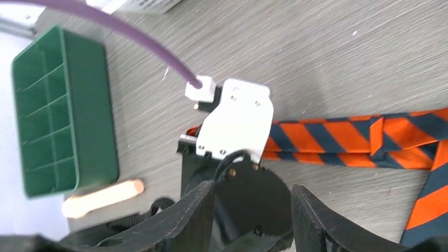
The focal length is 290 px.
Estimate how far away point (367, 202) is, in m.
0.322
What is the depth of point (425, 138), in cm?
27.1
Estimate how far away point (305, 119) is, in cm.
35.7
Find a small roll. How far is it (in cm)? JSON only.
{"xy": [79, 205], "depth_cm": 58.5}
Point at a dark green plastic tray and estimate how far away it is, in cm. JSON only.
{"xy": [75, 153], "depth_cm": 49.3}
